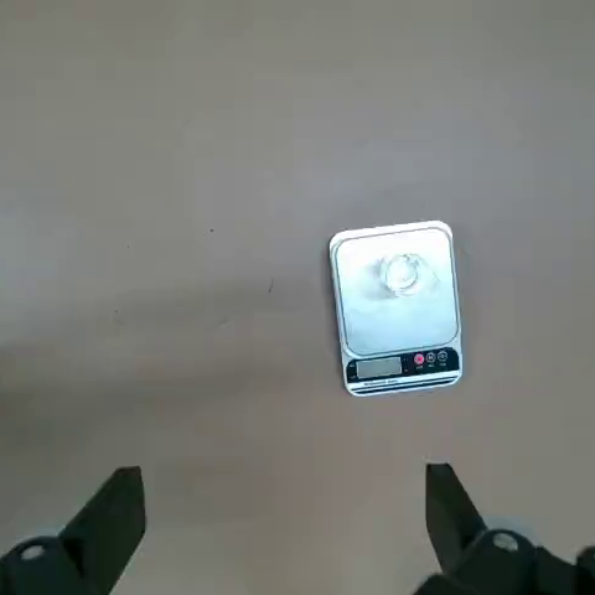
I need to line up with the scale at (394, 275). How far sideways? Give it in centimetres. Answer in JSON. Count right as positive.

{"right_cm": 9.9}

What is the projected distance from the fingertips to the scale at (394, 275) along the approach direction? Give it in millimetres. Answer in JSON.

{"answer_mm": 410}

